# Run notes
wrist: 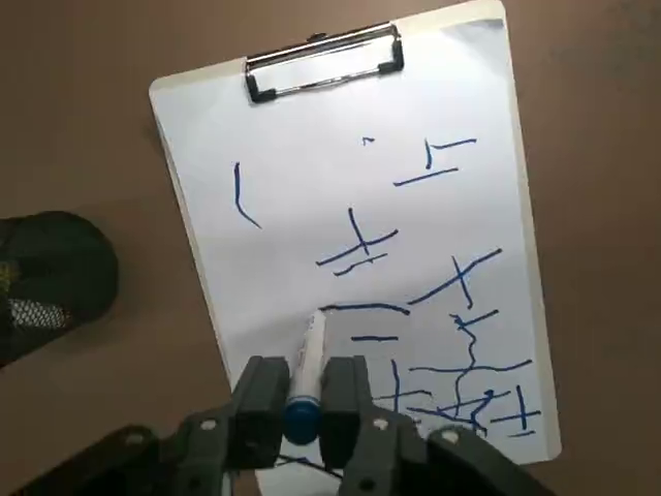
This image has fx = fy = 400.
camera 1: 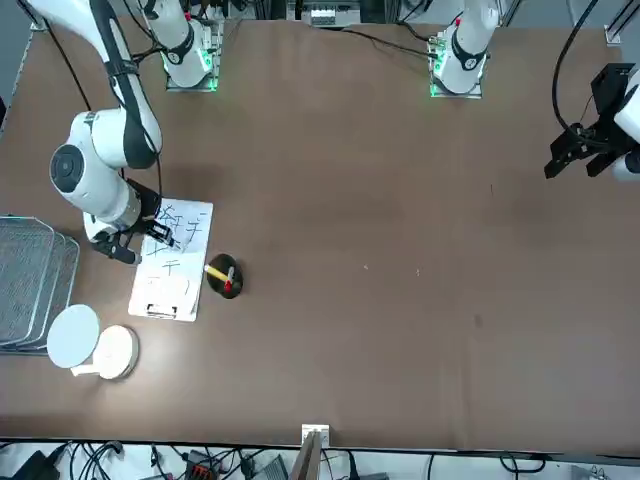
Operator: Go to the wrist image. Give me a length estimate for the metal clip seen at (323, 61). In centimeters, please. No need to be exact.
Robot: Best guess, 10 cm.
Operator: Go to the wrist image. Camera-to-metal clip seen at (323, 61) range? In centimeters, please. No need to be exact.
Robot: The depth is 24 cm.
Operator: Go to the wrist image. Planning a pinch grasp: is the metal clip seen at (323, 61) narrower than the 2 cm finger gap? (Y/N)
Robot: N
